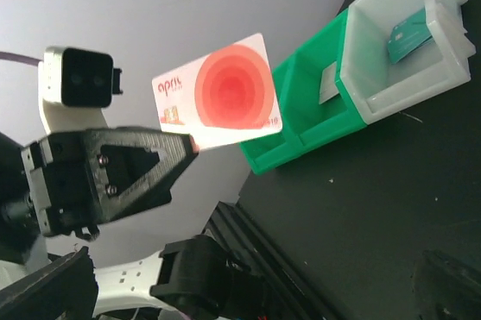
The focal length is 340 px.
Prompt: What's the depth of the card near (218, 98) in this frame?
Options: 41 centimetres | 19 centimetres
Response: 19 centimetres

Prompt: I'd like to know the width of the card near (218, 98).
Options: 3 centimetres | 5 centimetres
Response: 5 centimetres

